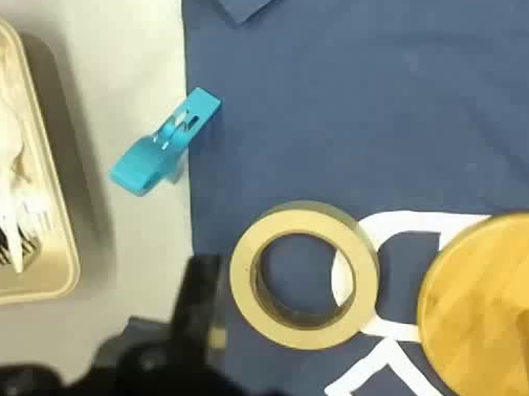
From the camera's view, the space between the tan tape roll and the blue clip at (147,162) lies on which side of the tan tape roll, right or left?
left

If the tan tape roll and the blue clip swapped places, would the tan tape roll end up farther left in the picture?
yes

